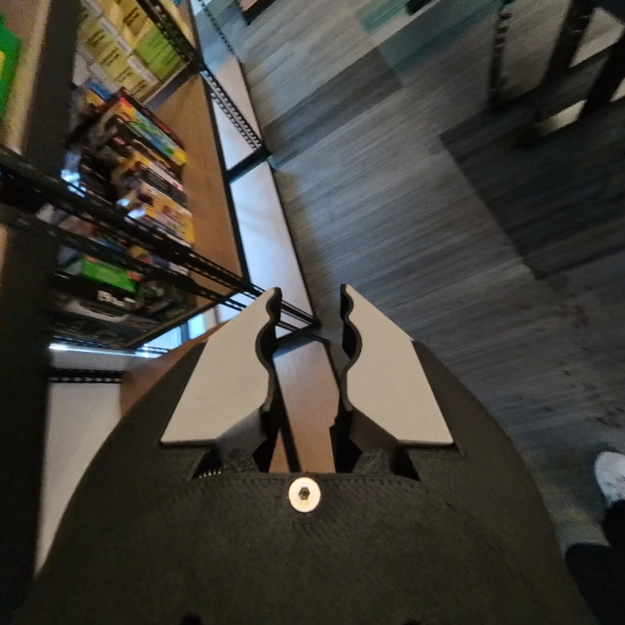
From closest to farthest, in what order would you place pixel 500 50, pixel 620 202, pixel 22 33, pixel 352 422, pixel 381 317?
pixel 352 422
pixel 381 317
pixel 22 33
pixel 620 202
pixel 500 50

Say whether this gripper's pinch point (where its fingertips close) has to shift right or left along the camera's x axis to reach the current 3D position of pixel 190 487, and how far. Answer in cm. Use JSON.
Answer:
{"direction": "left", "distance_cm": 2.3}

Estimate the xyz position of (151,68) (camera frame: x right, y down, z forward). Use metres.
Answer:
(-0.841, -1.272, 1.369)

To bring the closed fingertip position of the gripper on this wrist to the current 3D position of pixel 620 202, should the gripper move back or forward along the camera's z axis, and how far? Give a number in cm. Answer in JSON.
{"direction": "forward", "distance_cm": 86.7}

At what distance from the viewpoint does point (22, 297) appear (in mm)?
315

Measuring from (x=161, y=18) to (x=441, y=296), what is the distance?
1.78m

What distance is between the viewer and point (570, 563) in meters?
0.49

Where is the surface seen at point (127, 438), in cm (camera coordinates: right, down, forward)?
(-4.5, 3.1, 6.4)

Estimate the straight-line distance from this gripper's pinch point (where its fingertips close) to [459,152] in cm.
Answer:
160.8

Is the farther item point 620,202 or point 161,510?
point 620,202

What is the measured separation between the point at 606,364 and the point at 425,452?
1.34m

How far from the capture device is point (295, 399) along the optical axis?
128.2 cm

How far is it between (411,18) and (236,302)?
2233 mm

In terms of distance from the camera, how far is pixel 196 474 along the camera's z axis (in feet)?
0.19

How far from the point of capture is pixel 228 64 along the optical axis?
7.360 ft

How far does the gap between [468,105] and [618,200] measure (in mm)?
824

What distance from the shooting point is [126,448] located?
6.2 cm

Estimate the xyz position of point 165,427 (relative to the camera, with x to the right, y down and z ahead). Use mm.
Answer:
(-37, 29, 67)

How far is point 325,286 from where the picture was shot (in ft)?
4.80

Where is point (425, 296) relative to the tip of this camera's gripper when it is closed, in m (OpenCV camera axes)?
(0.533, -0.060, 1.082)

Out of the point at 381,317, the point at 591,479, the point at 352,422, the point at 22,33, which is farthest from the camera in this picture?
the point at 591,479

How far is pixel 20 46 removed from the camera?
1.789 feet

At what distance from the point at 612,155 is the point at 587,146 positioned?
93 millimetres

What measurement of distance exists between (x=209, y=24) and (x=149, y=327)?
361.0cm

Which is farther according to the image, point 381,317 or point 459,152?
point 459,152

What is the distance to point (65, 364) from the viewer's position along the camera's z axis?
845 millimetres

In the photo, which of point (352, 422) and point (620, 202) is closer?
point (352, 422)
